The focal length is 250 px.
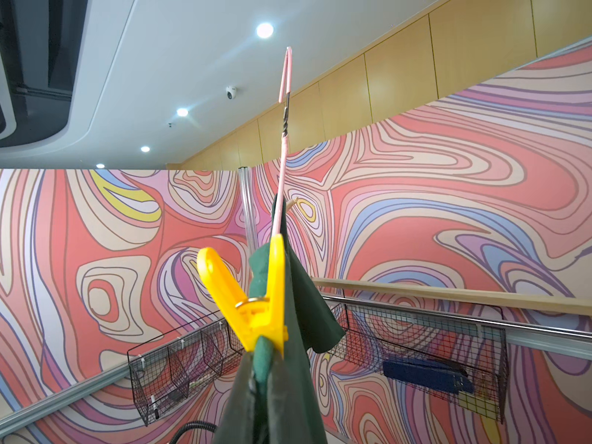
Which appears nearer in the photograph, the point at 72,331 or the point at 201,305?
the point at 72,331

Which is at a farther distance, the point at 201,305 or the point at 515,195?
the point at 201,305

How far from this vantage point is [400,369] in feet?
1.88

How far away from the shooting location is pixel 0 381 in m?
0.49

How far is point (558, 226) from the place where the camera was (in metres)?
0.54

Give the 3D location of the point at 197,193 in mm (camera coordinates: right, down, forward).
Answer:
(-377, -101, 898)

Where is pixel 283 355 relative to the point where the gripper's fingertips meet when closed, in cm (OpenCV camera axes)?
(0.4, -1.4, -2.1)

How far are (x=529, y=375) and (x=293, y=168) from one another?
0.77 m

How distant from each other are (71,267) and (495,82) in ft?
3.56

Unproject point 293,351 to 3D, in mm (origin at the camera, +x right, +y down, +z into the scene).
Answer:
(-1, 37, 77)

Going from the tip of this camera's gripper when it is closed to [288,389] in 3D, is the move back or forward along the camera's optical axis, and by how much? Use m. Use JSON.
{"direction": "back", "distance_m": 0.033}

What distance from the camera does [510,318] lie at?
0.59 meters

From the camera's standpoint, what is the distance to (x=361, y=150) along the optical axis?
764 mm

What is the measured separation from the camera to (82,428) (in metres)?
0.60

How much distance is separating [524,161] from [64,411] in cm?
120.4

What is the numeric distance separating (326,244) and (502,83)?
0.55 m

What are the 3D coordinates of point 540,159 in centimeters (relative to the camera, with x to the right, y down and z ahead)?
(46.1, -11.1, 54.2)

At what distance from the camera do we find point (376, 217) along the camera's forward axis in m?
0.76

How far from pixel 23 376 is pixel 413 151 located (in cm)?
110.0

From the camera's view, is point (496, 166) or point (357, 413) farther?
point (357, 413)

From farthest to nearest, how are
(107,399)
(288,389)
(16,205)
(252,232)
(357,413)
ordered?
(252,232), (357,413), (107,399), (16,205), (288,389)

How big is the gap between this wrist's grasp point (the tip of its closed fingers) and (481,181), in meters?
0.66

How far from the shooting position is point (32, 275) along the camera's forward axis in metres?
0.54

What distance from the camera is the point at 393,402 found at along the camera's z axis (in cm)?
78.6

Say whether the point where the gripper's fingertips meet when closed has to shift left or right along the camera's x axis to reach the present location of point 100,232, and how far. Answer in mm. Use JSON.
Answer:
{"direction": "left", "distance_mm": 564}

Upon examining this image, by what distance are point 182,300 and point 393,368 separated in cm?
66.9

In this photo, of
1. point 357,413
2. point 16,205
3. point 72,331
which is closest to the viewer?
point 16,205
